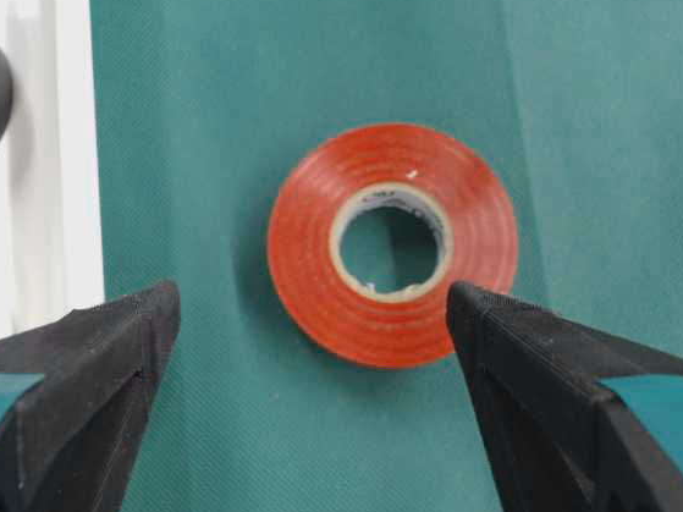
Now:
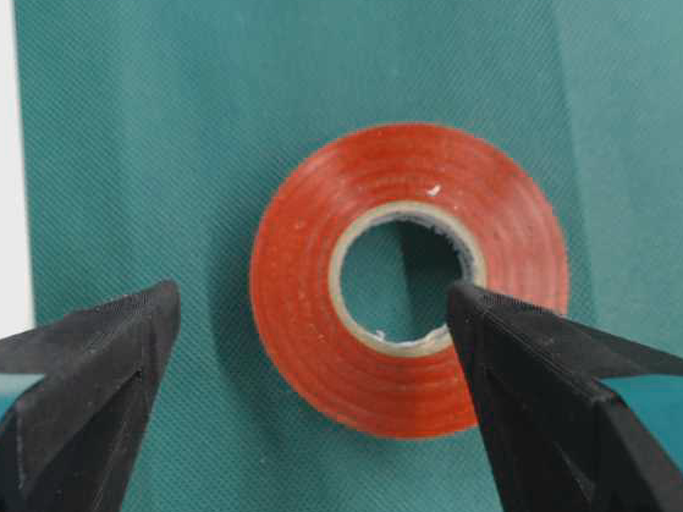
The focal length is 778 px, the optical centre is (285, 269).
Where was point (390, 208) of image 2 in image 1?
[378, 187]
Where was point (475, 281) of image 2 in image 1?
[445, 245]
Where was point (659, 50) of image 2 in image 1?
[591, 74]
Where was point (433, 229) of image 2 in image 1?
[413, 211]
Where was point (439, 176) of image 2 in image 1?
[416, 164]
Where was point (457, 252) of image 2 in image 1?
[433, 228]
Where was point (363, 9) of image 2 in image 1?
[358, 44]
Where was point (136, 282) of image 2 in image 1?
[176, 254]
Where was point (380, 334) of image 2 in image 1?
[370, 285]
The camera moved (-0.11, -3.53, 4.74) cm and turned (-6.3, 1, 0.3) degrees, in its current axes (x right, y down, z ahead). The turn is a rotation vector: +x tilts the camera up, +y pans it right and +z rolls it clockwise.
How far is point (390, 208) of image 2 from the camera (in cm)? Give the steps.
Match in image 1: (378, 187)
Lens distortion: small
Corrected for the turn = (378, 187) rotated by (6.3, -1, -0.3) degrees = (365, 99)
Shift in y = 99 − 208 = -109 px
Pixels from centre = 99 − 269 = -170 px
Depth = (focal length × move down − pixels from centre × move ahead) / shift = (778 × (-3.53) − (-170) × 4.74) / (-109) = (-2746.34 − (-805.8)) / (-109) = -1940.54 / (-109) = 17.8 cm
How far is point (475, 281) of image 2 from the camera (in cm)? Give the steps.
Match in image 1: (445, 245)
Lens distortion: small
Corrected for the turn = (445, 245) rotated by (6.3, -1, -0.3) degrees = (432, 158)
Shift in y = 158 − 281 = -123 px
Pixels from centre = 158 − 269 = -111 px
Depth = (focal length × move down − pixels from centre × move ahead) / shift = (778 × (-3.53) − (-111) × 4.74) / (-123) = (-2746.34 − (-526.14)) / (-123) = -2220.2 / (-123) = 18.1 cm
